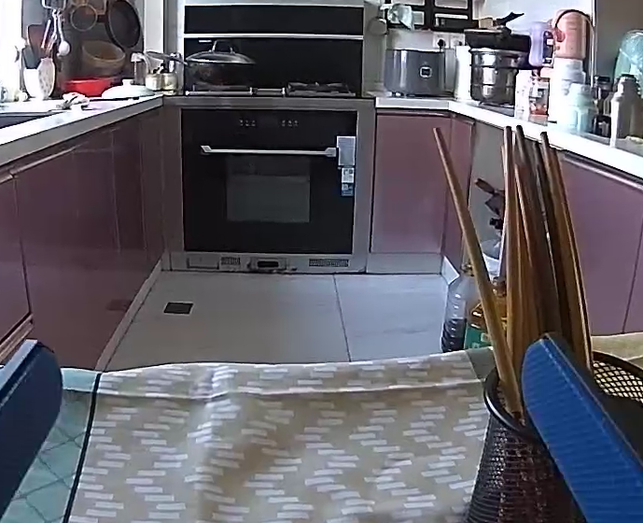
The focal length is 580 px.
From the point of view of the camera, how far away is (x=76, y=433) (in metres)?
0.33

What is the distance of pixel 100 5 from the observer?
2478mm

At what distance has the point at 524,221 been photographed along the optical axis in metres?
0.27

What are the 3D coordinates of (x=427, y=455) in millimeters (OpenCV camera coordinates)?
(67, 124, 346)

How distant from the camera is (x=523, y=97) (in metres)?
1.96

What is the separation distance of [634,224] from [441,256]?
156.8 centimetres

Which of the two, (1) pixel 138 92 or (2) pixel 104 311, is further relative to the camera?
(1) pixel 138 92

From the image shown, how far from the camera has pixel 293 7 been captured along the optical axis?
8.594ft

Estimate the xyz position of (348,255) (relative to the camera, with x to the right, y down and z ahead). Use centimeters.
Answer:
(12.2, -2.7, 260.3)

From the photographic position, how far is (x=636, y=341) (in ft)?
1.52

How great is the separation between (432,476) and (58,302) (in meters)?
1.21

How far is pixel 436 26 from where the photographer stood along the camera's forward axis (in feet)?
9.01

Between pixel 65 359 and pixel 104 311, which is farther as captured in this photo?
pixel 104 311

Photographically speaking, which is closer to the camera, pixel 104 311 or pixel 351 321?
pixel 104 311

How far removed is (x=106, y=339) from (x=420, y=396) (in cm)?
153.3

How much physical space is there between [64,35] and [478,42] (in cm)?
181.0

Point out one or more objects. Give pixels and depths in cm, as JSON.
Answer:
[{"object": "patterned cloth", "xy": [270, 510], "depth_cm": 29.6}]

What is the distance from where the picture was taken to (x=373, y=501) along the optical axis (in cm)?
30.6
